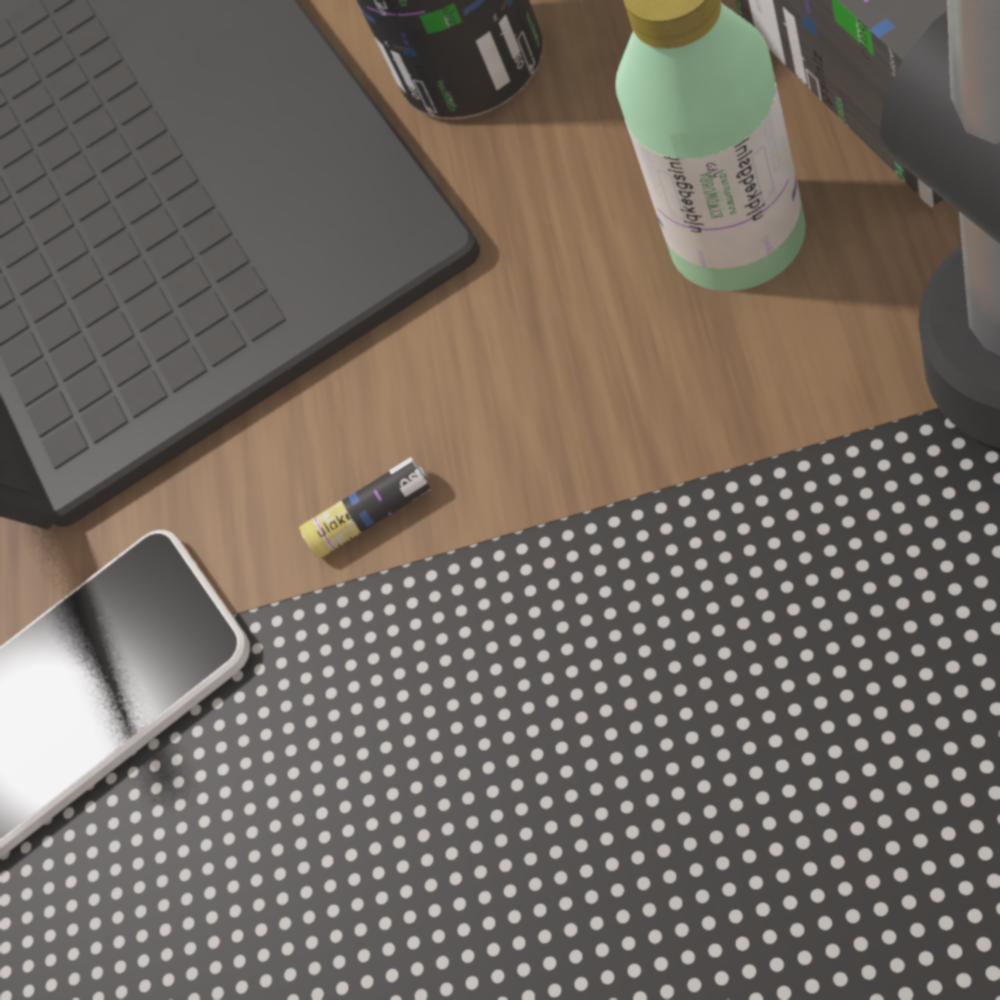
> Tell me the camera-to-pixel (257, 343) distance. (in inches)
26.8 inches
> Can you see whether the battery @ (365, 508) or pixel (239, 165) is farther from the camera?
Pixel (239, 165)
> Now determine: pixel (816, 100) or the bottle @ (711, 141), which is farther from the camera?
Pixel (816, 100)
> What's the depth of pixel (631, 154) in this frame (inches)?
27.0 inches
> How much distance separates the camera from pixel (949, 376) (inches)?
22.1 inches
